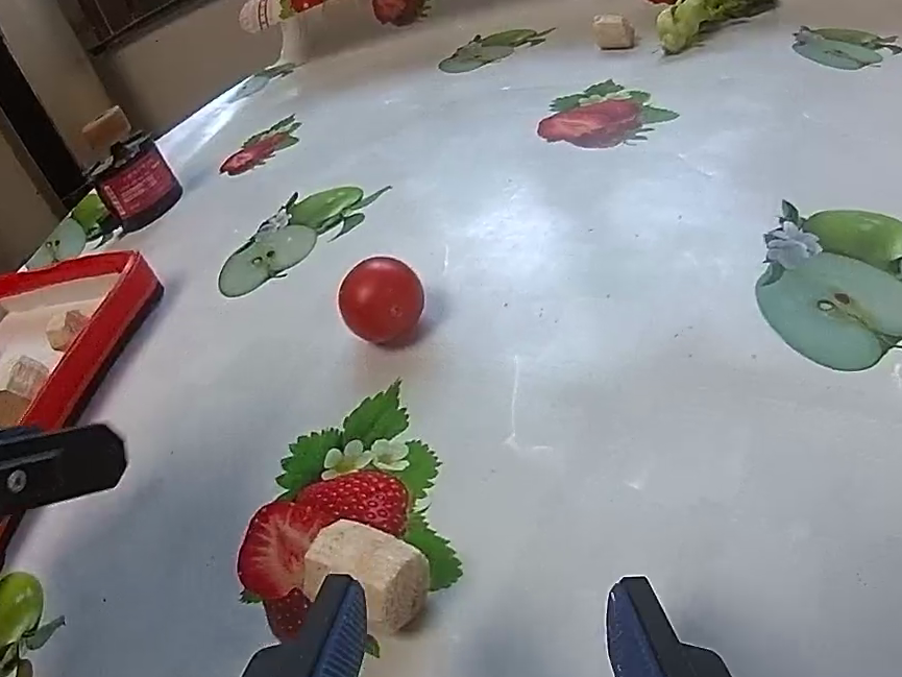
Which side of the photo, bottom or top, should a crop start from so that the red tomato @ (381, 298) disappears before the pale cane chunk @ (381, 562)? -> top
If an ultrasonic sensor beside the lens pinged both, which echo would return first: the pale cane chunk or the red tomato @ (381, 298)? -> the pale cane chunk
